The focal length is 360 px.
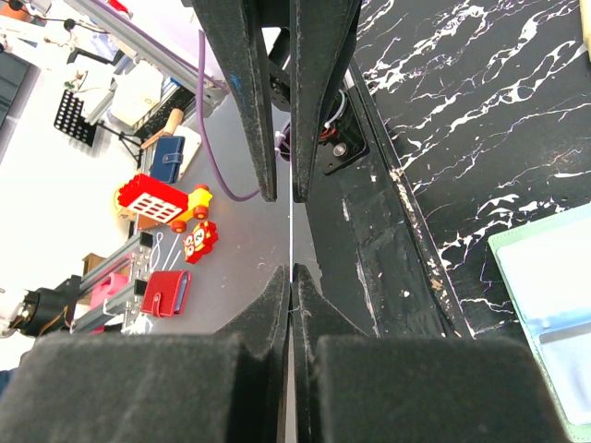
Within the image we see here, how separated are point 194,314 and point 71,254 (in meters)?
2.071

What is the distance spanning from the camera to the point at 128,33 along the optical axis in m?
0.650

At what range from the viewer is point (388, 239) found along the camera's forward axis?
396 millimetres

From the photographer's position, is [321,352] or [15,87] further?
[15,87]

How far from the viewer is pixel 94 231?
2.397 metres

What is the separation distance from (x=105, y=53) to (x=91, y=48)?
7.7 centimetres

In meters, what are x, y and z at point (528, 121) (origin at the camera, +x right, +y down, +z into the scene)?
(0.222, -0.099, 0.342)

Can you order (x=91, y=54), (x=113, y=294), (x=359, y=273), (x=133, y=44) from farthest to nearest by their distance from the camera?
(x=91, y=54), (x=113, y=294), (x=133, y=44), (x=359, y=273)

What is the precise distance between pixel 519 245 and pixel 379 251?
137 millimetres

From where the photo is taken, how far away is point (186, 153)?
0.762 meters

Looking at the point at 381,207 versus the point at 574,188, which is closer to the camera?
the point at 574,188

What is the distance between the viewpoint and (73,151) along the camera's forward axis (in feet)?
8.220

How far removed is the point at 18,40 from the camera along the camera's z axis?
108.8 cm

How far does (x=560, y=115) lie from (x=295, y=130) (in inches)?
12.60

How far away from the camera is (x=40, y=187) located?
2.242 m

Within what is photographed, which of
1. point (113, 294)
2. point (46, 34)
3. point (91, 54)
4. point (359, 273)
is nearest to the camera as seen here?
point (359, 273)

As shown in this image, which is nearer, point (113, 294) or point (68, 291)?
point (113, 294)

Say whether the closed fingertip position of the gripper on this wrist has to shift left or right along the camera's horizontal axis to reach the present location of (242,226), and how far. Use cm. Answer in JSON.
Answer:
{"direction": "left", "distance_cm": 8.3}

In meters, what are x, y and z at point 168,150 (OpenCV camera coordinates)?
(-0.268, -0.157, 0.760)

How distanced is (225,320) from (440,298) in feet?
0.992

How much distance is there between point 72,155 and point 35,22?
154.8 centimetres

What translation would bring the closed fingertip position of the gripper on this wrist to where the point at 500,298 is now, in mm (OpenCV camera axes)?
(175, 42, 155)

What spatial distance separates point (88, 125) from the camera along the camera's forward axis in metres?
2.660

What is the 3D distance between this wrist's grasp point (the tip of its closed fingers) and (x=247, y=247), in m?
0.401

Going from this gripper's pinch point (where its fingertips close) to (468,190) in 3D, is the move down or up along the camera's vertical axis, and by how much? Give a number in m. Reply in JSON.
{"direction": "up", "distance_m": 0.054}

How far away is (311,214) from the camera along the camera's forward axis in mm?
481

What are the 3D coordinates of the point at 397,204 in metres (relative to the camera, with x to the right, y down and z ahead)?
(0.114, -0.023, 0.406)
